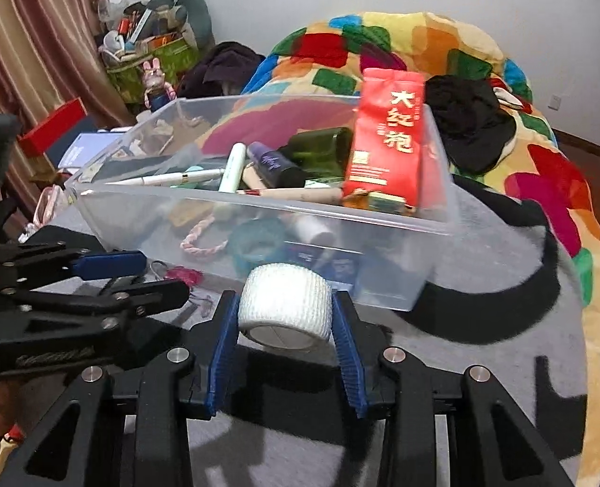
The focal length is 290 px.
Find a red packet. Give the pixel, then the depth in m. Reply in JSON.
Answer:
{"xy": [388, 142], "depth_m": 0.208}

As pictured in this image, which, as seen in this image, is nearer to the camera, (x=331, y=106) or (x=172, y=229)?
(x=172, y=229)

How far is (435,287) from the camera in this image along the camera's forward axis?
0.576 feet

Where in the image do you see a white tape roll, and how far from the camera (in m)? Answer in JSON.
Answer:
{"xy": [286, 298], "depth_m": 0.105}

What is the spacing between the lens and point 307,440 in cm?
11.8

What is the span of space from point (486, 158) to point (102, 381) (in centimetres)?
59.7

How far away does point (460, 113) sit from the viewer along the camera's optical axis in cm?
50.7

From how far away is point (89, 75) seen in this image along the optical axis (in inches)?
48.14

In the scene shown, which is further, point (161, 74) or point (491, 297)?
point (161, 74)

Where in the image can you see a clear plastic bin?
(383,217)

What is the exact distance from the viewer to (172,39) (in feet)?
4.29

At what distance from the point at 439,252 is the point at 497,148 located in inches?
19.29

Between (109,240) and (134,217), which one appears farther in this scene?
(109,240)

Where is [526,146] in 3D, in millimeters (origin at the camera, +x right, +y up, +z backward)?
(466, 188, -438)

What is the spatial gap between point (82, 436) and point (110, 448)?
0.01 meters

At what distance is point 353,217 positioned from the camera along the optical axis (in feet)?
0.40

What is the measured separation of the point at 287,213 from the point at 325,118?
0.15 meters

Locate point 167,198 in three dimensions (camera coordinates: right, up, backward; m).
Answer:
(-0.072, 0.024, -0.146)

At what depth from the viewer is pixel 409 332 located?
0.514 feet

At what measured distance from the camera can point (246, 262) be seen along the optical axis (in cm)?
17.1

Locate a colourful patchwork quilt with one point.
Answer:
(539, 180)
